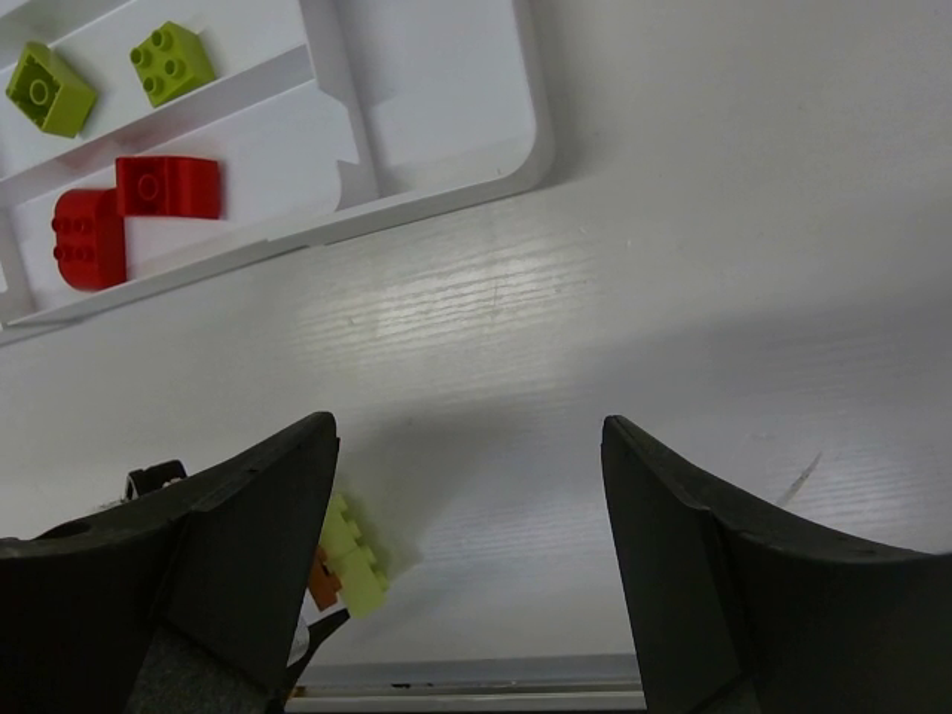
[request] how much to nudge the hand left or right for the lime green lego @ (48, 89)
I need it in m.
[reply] Left: 0.242 metres
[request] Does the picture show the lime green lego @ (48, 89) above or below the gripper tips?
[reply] Above
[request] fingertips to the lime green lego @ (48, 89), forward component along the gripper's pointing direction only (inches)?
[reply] Approximately 9.3 inches
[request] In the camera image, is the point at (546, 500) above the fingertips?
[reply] No
